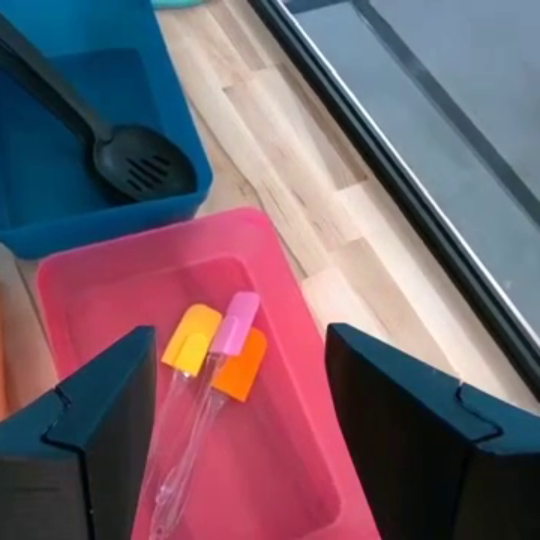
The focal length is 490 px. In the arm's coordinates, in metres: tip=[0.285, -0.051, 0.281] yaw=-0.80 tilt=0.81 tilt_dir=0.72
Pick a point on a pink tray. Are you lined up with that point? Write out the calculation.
Pink tray: pixel (297, 390)
Spot straight below the gripper: (195, 457)
Gap right in the image ~ 0.083 m
Gap up in the image ~ 0.053 m
Image right, in the arm's axes = (cos(yaw), sin(yaw)) = (cos(-0.80), sin(-0.80)) = (0.697, -0.717)
Image up, in the arm's axes = (-sin(yaw), cos(yaw)) = (0.717, 0.697)
Move = gap right * image right + gap up * image up = 0.083 * (0.697, -0.717) + 0.053 * (0.717, 0.697) = (0.096, -0.023) m
Target = tip + move = (0.285, -0.051) + (0.096, -0.023) = (0.381, -0.074) m
Distance to move = sqrt(0.096**2 + (-0.023)**2) = 0.099 m
Lined up (within 0.02 m)? 0.099 >= 0.02, so no
